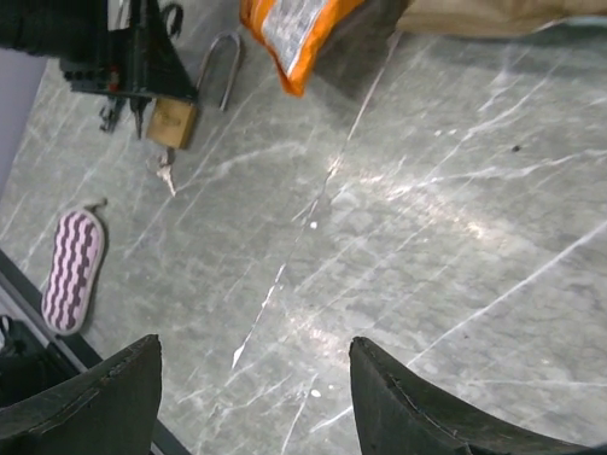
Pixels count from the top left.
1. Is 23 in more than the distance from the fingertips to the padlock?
yes
